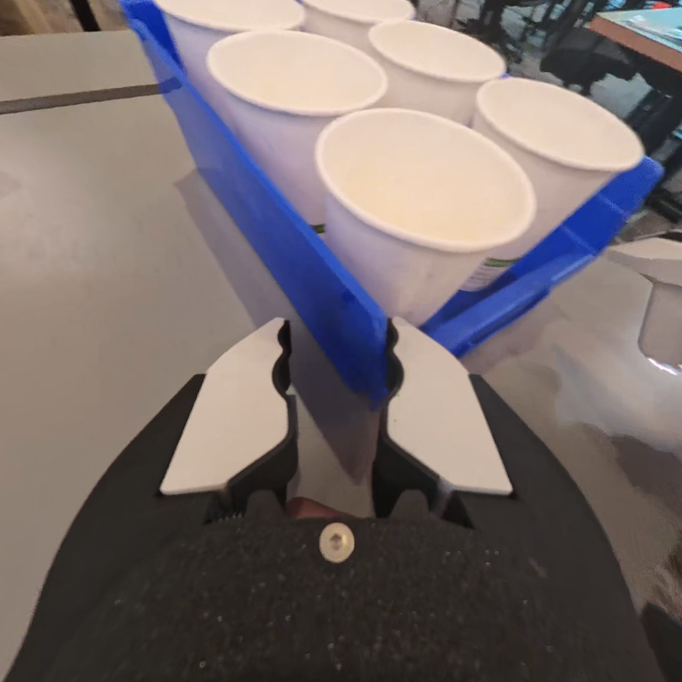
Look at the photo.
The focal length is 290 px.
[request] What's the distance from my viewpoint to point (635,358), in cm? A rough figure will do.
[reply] 23
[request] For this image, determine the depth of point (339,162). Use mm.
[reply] 117
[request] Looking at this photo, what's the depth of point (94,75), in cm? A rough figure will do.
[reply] 33
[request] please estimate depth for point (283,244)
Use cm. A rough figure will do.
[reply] 14
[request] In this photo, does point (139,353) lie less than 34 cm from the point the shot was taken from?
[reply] yes
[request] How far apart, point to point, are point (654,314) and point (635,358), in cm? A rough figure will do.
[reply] 10
